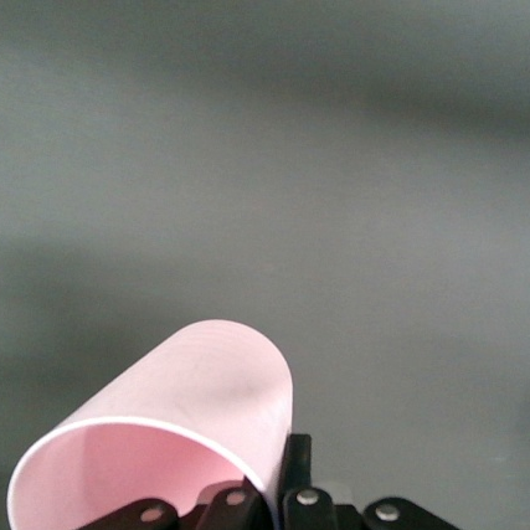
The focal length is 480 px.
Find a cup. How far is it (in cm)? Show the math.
Position in the image: (195, 418)
Edge pixels: (58, 425), (279, 462)
Size in the image = sqrt((279 - 58)^2 + (462 - 425)^2) = 224 px
Actual size ≈ 6.6 cm
Depth = focal length * actual size / size in the image = 480 * 6.6 / 224 = 14.1 cm
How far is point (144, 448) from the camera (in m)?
0.217
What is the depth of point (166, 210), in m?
0.424
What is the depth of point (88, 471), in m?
0.183
